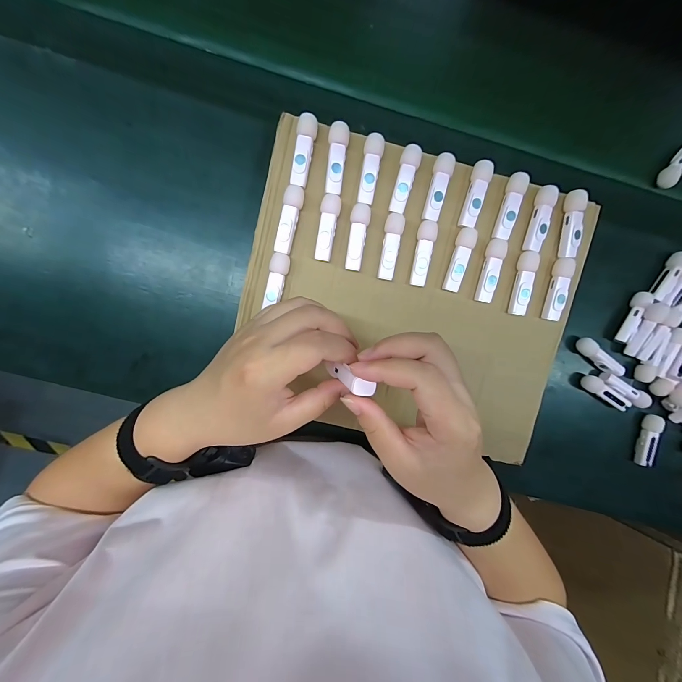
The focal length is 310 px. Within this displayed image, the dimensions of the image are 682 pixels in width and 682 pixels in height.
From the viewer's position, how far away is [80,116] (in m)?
0.331

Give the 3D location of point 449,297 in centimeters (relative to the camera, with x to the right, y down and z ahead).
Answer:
(11.7, -4.6, 32.6)

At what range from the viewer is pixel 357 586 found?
19.8 centimetres

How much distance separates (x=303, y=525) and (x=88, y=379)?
0.316 meters

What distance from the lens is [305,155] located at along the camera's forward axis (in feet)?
0.955

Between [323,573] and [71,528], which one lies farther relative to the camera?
[71,528]

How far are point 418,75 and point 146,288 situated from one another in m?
0.714

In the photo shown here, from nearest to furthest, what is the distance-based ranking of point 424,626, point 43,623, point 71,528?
point 43,623
point 424,626
point 71,528

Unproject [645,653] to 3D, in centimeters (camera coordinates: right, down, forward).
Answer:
(48.3, 49.6, 48.5)

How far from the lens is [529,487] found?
0.409 meters

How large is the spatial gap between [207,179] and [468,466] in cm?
38.5

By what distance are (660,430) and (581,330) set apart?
15.0 cm

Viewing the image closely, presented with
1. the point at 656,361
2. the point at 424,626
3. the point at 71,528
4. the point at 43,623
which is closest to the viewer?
the point at 43,623

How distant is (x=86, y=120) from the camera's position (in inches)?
13.06

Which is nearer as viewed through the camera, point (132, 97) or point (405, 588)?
point (405, 588)

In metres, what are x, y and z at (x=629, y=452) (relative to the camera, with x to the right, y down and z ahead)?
(0.376, 0.145, 0.398)

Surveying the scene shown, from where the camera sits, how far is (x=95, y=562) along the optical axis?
185mm

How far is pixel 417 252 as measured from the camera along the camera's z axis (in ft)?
1.015

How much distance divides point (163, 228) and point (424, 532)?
405 mm

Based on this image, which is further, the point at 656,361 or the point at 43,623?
the point at 656,361

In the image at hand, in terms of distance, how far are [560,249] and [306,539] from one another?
1.190 ft

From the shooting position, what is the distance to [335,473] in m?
0.284

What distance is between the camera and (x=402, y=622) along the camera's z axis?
0.187m
